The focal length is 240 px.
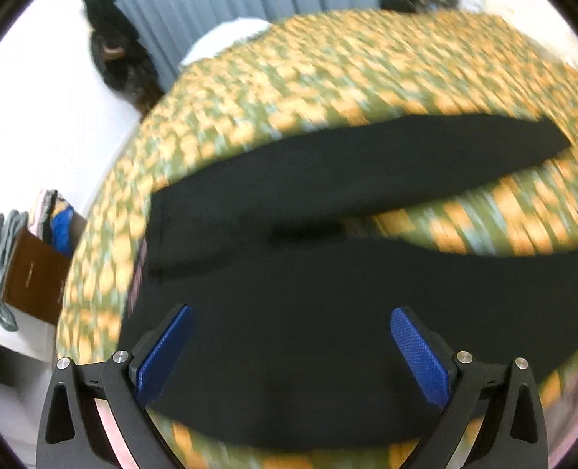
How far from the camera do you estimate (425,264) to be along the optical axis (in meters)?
0.210

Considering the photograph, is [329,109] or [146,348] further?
[329,109]

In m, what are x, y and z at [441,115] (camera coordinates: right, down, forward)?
(0.276, -0.217, 0.324)

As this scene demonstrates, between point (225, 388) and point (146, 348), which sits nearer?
point (146, 348)

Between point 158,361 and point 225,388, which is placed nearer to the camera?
point 158,361

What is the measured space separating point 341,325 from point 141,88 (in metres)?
2.610

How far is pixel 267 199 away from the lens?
27.4 centimetres

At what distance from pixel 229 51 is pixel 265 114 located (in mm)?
862

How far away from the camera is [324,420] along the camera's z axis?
16.1cm

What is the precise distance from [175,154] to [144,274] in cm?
27.4

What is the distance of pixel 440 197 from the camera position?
0.252 meters

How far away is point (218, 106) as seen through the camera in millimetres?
516

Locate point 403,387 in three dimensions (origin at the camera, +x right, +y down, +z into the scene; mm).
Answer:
(100, 135, 158)

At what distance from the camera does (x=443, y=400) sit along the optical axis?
0.161 feet

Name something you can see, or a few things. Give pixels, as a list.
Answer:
- brown box (33, 280)
- white pillow (225, 34)

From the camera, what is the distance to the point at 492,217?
8.79 inches

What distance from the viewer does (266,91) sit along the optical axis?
1.634 feet

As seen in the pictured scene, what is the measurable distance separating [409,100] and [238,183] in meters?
0.356
